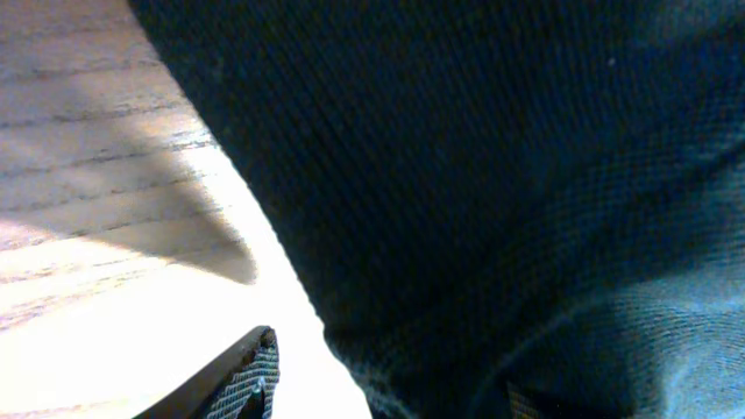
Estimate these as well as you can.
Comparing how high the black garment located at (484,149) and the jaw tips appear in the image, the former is higher.
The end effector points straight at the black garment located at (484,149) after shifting 2.1 cm right and 5.2 cm up.
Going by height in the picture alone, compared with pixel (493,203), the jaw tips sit lower.
